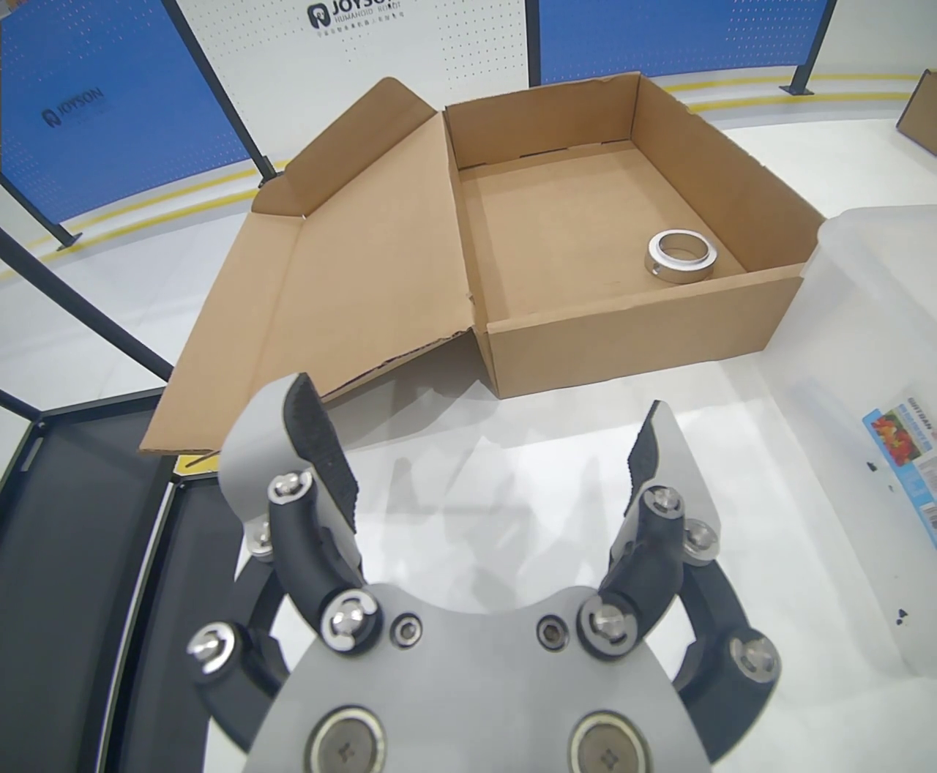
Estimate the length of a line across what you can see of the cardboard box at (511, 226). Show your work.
Real size ≈ 46.4 cm
Edge pixels: (216, 279), (777, 179)
Apparent size = √((777 - 216)² + (279 - 179)²) = 570 px
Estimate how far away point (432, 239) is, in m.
0.234
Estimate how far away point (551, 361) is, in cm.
20.2
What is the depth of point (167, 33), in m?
1.027
